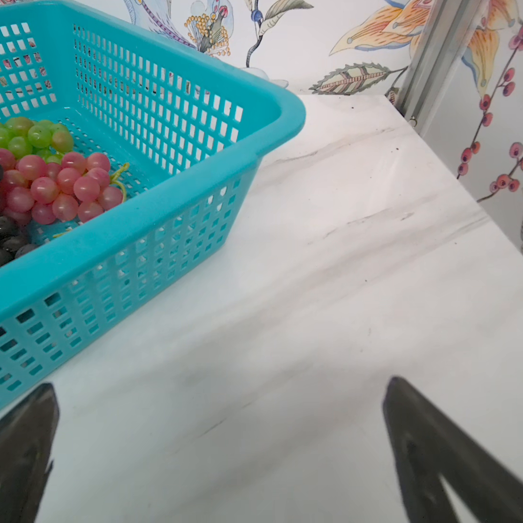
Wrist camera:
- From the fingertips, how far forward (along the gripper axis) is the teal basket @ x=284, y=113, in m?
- approximately 0.12 m
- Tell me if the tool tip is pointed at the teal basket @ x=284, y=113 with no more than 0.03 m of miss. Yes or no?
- no
